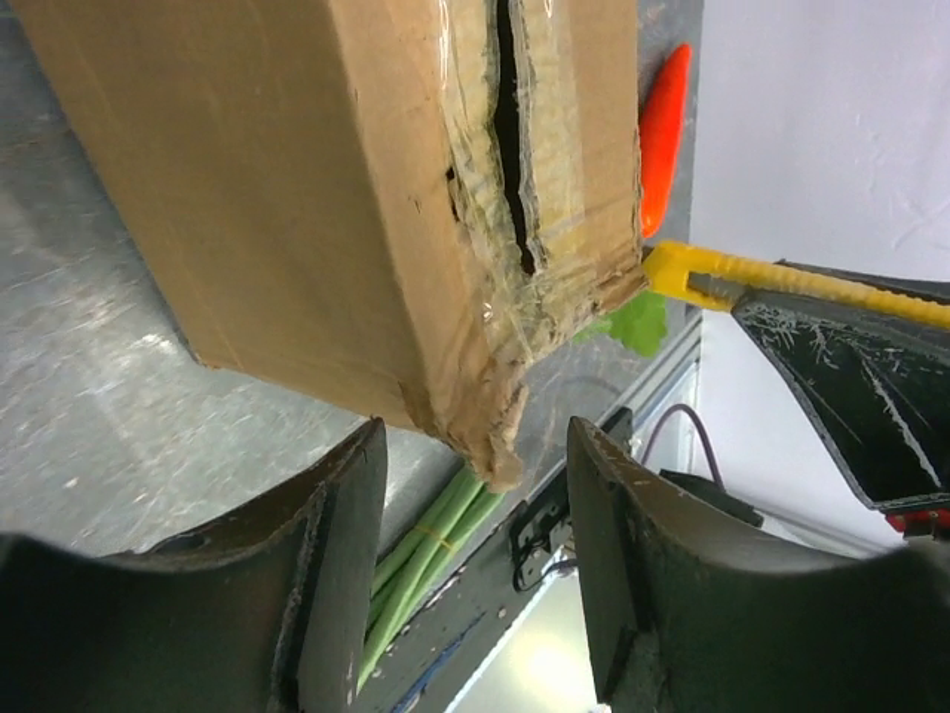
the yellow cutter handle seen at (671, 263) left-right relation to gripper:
right
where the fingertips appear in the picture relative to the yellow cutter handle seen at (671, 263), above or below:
below
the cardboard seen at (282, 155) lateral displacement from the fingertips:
left 41 millimeters
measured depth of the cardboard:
126 millimeters
